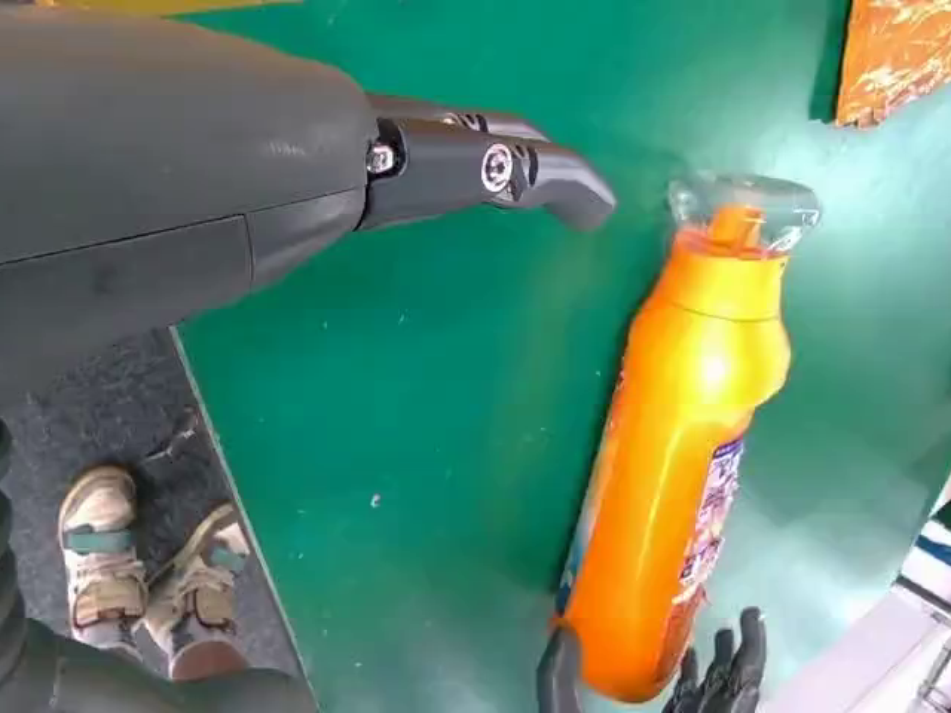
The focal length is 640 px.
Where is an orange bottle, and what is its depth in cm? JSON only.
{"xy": [673, 462], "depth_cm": 30.6}
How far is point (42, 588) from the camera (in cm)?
103.1
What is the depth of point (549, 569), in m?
0.385
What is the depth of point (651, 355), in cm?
29.8
